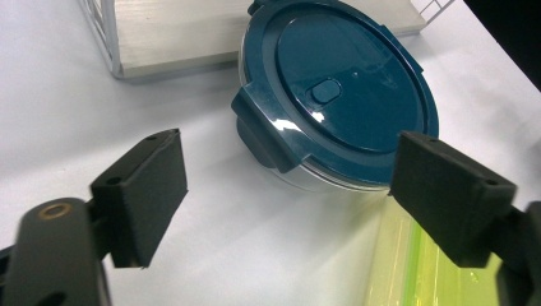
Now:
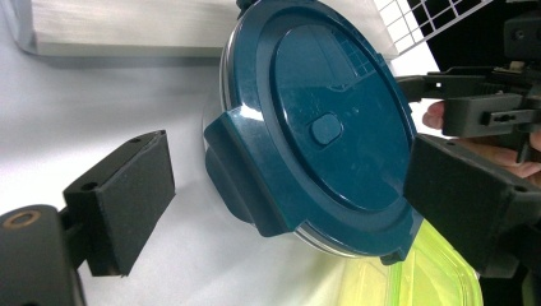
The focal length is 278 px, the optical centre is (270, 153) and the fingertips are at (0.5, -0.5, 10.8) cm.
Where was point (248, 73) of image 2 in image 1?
[255, 59]
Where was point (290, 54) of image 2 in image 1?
[291, 39]
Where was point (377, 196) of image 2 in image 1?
[381, 140]
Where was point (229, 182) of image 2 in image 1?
[255, 140]
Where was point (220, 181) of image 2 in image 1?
[249, 141]
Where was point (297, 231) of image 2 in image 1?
[304, 164]
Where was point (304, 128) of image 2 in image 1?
[305, 92]
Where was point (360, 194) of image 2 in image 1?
[363, 138]
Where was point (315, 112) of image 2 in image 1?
[316, 80]
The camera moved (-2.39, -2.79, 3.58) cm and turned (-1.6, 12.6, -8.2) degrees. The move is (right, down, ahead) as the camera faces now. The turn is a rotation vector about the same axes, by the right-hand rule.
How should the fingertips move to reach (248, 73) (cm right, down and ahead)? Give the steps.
Match in image 1: (255, 59)
Lens distortion: small
Corrected for the turn = (255, 59) rotated by (1.6, -12.6, 8.2) degrees = (207, 41)
Disparity in x = 207 - 248 = -41 px
Pixels from centre = 207 - 270 = -63 px
Depth = (focal length × move right - pixels from centre × move ahead) / disparity = (278 × (-2.39) - (-63) × 3.58) / (-41) = (-664.42 - (-225.54)) / (-41) = -438.88 / (-41) = 10.7 cm
Right of the camera = (x - centre x) × depth / focal length = (248 - 270) × 10.7 / 278 = -0.8 cm
Down from the camera = (y - centre y) × depth / focal length = (73 - 153) × 10.7 / 278 = -3.1 cm
Offset = (right, down, depth) - fingertips = (-0.8, -3.1, 10.7) - (0.5, -0.5, 10.8) = (-1.3, -2.6, -0.1) cm
Would the fingertips close on that exact spot? no
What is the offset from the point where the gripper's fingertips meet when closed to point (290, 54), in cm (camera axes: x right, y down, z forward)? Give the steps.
Match in image 1: (291, 39)
Lens distortion: small
Corrected for the turn = (291, 39) rotated by (1.6, -12.6, 8.2) degrees = (247, 30)
Disparity in x = 247 - 290 = -43 px
Pixels from centre = 247 - 270 = -23 px
Depth = (focal length × move right - pixels from centre × move ahead) / disparity = (278 × (-2.39) - (-23) × 3.58) / (-43) = (-664.42 - (-82.34)) / (-43) = -582.08 / (-43) = 13.5 cm
Right of the camera = (x - centre x) × depth / focal length = (290 - 270) × 13.5 / 278 = 1.0 cm
Down from the camera = (y - centre y) × depth / focal length = (54 - 153) × 13.5 / 278 = -4.8 cm
Offset = (right, down, depth) - fingertips = (1.0, -4.8, 13.5) - (0.5, -0.5, 10.8) = (0.5, -4.3, 2.7) cm
Would the fingertips close on that exact spot? no
